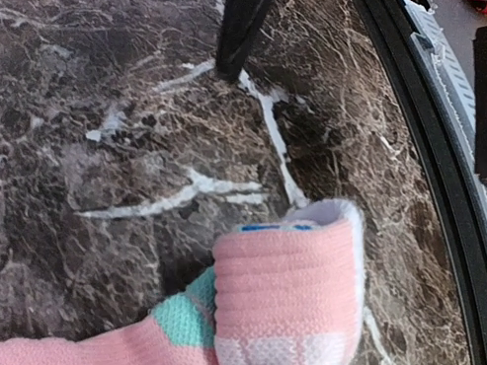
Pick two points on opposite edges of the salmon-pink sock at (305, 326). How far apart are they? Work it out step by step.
True size ≈ 4.0 cm
Edges: (216, 327), (360, 326)
Size in the image = √((360 - 216)² + (327 - 326)²) = 144 px
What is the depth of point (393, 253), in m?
0.161
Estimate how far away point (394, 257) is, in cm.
16.1
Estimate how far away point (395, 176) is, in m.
0.180
